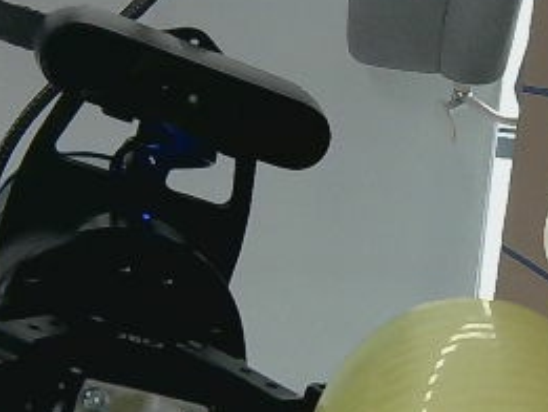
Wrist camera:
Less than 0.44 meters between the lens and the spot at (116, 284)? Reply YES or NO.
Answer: YES
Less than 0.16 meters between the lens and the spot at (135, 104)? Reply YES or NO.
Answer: NO
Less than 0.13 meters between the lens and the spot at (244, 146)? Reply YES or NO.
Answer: NO
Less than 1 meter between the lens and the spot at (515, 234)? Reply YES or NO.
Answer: NO
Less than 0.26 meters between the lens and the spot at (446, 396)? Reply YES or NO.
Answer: YES
